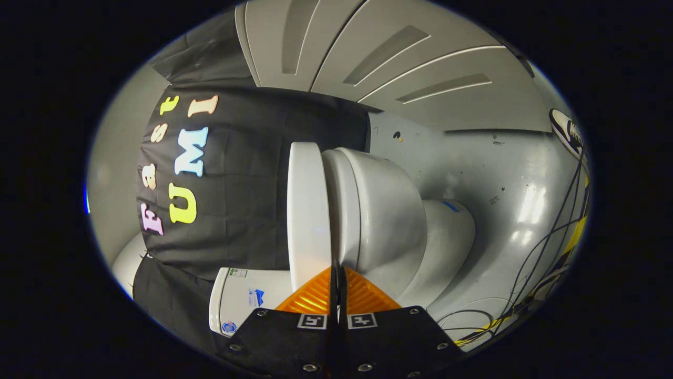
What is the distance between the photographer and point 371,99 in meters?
0.296

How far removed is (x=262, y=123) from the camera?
2.794ft

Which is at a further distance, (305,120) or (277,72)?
(305,120)

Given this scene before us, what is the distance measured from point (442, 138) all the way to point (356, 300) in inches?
21.37

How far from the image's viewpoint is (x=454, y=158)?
1.336ft

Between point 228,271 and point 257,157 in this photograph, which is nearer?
point 228,271

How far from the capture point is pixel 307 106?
0.887 metres

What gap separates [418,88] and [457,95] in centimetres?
6.7

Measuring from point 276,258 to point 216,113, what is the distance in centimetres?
119.1

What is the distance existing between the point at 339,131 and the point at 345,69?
821 millimetres

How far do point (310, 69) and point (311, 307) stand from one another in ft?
1.048

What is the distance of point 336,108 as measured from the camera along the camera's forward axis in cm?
92.8

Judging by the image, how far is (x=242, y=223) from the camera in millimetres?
958

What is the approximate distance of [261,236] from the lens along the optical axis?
3.291 feet

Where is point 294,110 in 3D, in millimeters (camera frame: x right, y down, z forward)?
(-282, -587, 875)

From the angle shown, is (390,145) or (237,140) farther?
(237,140)

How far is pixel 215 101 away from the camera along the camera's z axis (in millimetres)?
731

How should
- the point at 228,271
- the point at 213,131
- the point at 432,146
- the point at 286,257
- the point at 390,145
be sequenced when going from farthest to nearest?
the point at 286,257
the point at 213,131
the point at 390,145
the point at 432,146
the point at 228,271

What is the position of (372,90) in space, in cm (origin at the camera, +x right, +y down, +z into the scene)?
(5.6, -22.0, 25.3)

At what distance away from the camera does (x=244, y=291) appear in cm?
33.6

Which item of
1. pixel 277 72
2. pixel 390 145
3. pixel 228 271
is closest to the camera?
pixel 277 72

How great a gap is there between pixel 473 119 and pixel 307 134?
2.844 feet

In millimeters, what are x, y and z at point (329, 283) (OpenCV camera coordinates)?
(-8, 70, 107)
